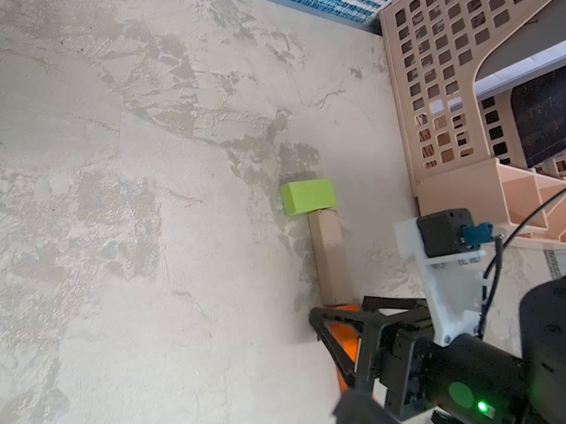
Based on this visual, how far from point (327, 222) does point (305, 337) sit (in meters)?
0.108

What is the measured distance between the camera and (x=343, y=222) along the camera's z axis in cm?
45.3

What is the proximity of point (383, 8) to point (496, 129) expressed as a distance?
21.6 cm

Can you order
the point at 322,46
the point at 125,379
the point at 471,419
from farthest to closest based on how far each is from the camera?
the point at 322,46, the point at 471,419, the point at 125,379

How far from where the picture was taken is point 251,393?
32.9cm

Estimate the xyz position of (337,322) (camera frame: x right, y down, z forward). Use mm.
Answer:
(43, 92, 368)

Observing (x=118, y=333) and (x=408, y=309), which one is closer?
(x=118, y=333)

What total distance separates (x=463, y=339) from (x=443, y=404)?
0.154 ft

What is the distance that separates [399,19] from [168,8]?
1.141ft

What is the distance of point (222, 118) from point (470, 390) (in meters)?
0.279

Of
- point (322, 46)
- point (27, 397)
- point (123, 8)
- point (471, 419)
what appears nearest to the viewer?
point (27, 397)

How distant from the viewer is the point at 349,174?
0.479 meters

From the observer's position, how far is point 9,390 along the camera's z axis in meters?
0.210

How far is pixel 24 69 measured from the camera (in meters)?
0.255

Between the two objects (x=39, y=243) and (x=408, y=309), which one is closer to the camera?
(x=39, y=243)

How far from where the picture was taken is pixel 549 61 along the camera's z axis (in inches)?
19.50

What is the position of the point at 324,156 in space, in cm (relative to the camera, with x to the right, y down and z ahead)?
(4.2, -5.9, 45.8)

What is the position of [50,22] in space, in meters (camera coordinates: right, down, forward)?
(-0.192, -0.150, 0.277)

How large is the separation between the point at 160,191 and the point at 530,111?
0.465m

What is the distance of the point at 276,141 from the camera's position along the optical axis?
41.4 centimetres

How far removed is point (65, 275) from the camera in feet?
0.809

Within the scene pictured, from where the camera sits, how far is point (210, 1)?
1.317 ft

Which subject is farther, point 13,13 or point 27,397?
point 13,13
